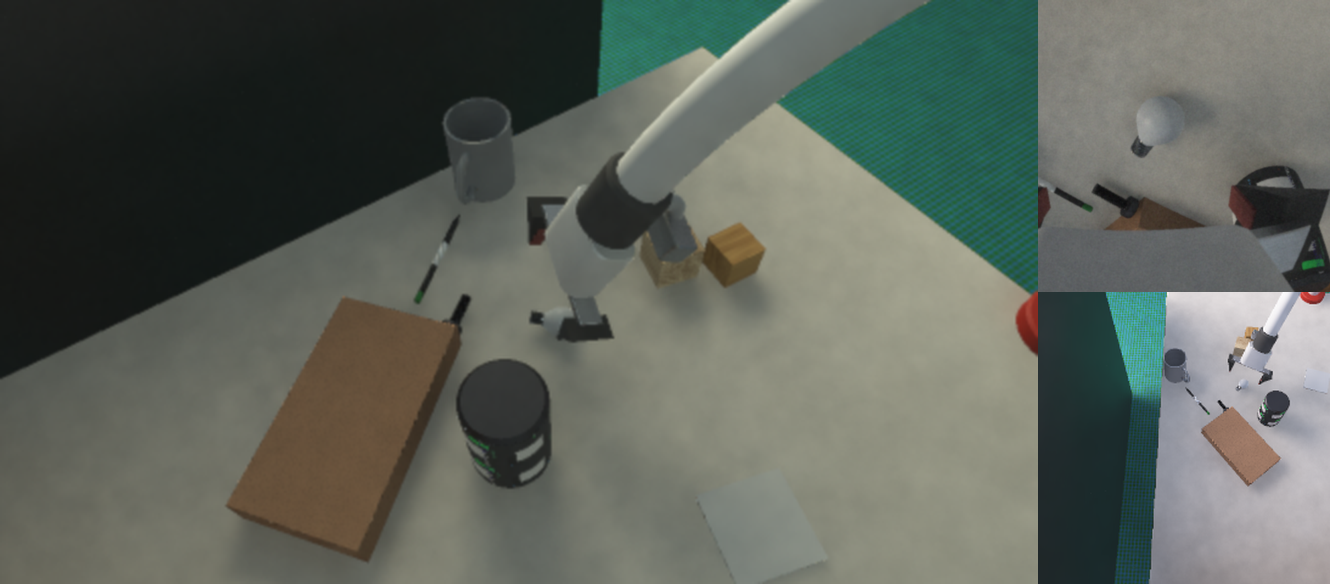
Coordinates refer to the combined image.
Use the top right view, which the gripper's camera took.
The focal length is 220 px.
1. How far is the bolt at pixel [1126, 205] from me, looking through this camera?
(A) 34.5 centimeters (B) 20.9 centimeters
B
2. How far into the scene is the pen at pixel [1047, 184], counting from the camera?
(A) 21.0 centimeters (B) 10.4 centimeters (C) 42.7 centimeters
A
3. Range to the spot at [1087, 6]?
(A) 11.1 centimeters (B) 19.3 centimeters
A
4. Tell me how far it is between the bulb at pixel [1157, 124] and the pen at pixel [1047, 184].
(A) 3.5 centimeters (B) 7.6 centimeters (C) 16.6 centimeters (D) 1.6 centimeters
C
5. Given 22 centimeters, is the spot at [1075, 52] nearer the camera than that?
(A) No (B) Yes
B
